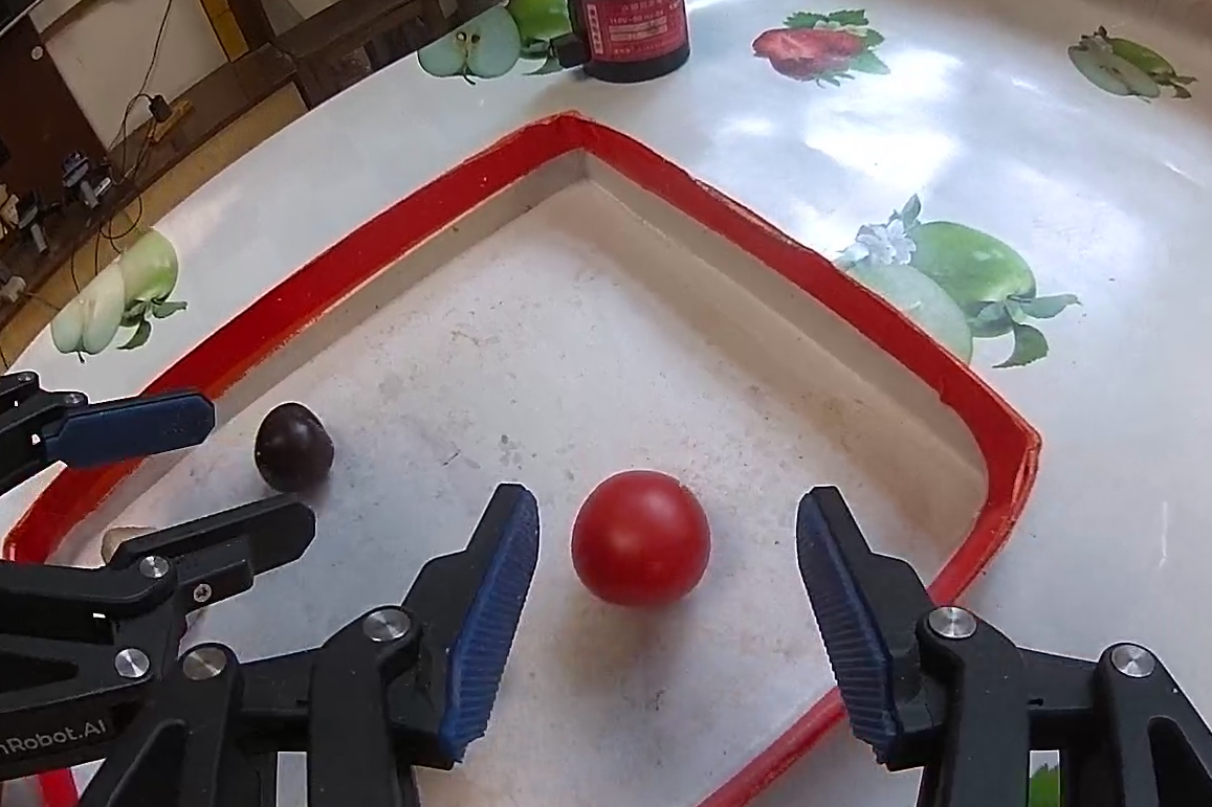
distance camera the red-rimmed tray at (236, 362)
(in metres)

It's roughly 0.194 m from the lens.

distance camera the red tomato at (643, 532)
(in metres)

It's roughly 0.134 m from the lens.

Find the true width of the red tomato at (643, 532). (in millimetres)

Looks like 31 mm.

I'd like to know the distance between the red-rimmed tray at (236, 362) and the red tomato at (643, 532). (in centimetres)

About 16.4 cm apart.

